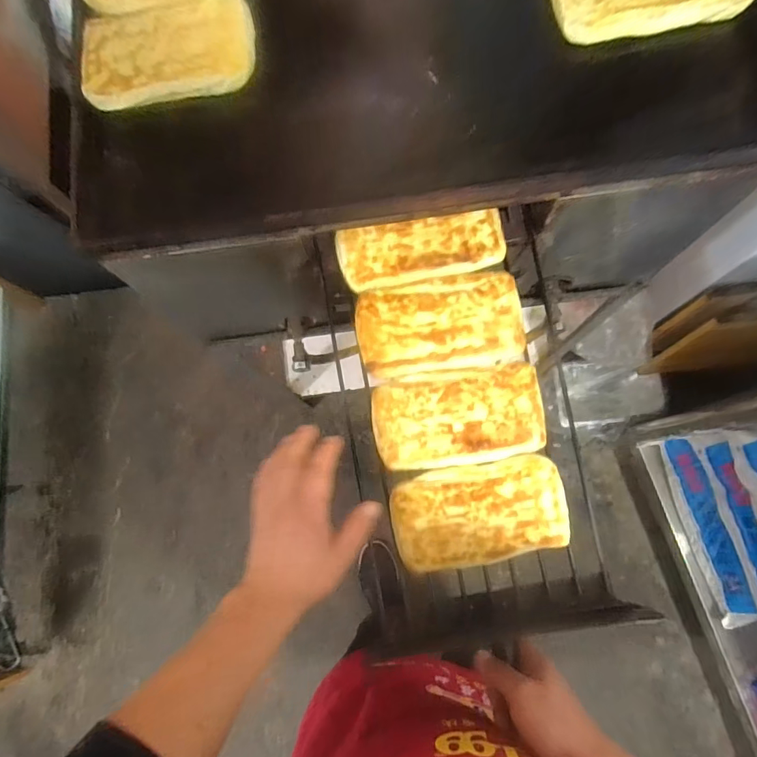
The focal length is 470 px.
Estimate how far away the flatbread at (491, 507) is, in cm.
46.2
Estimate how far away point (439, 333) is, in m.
0.472
